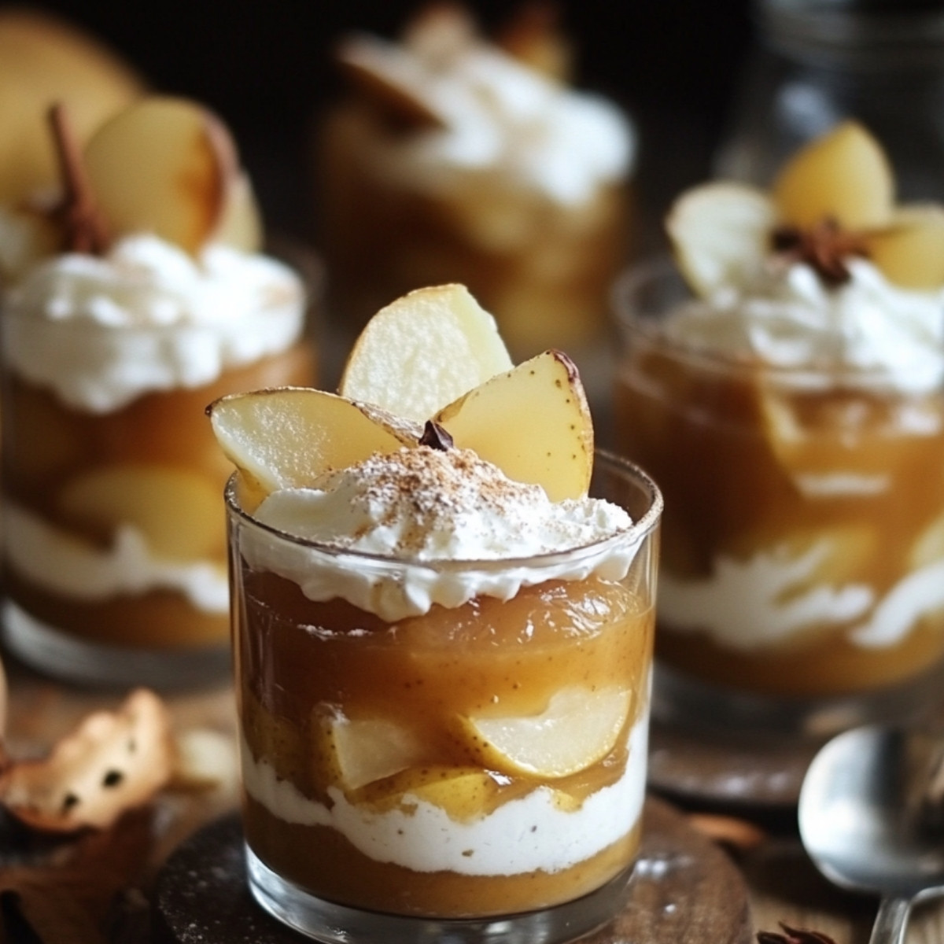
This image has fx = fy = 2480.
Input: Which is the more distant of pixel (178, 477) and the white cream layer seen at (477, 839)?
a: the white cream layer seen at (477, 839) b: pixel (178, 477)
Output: b
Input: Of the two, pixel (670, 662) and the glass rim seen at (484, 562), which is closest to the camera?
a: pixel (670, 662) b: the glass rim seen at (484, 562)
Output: b
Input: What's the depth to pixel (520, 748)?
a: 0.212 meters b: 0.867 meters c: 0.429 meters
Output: c
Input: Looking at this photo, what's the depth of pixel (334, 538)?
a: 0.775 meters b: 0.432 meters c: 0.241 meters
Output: b
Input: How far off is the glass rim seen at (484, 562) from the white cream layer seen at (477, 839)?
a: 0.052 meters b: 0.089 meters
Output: a
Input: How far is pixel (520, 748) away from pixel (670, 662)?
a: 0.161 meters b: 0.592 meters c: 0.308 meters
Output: a
